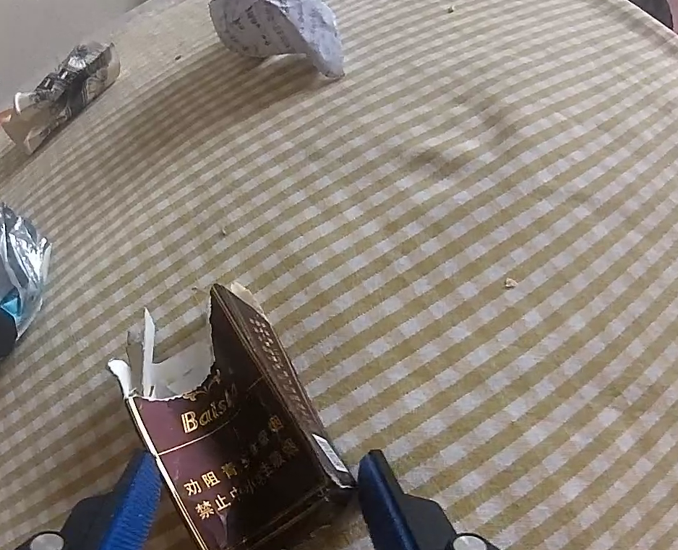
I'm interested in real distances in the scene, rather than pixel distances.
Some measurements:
spatial distance the spot at (590, 449) to the spot at (288, 457) = 4 inches
spatial distance the spot at (291, 470) to the spot at (493, 255) = 4 inches
spatial distance the torn dark brown cigarette pack at (251, 435) to the spot at (480, 330) = 3 inches
